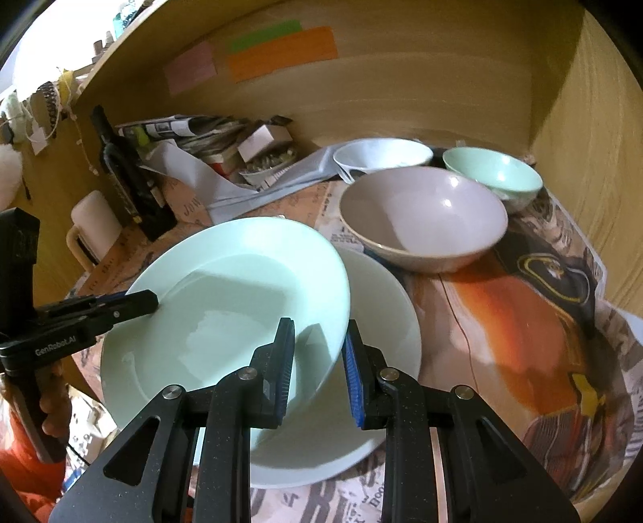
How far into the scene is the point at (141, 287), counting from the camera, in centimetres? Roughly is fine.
about 17 cm

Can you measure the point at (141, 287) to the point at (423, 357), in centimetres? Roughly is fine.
about 22 cm

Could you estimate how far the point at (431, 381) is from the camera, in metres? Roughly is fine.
about 0.13 m

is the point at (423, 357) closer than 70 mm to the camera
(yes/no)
no

